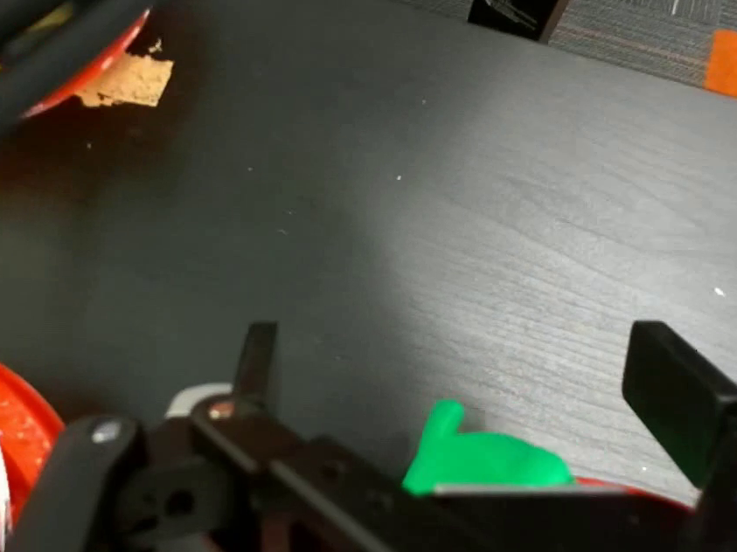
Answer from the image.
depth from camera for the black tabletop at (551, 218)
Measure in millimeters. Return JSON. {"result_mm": 281}
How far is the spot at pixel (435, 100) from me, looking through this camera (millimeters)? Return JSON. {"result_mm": 290}
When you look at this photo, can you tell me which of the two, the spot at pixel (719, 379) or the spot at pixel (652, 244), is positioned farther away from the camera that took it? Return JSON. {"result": "spot at pixel (652, 244)"}
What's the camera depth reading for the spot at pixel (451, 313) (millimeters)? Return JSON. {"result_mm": 269}
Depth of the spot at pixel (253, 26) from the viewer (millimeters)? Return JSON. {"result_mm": 293}
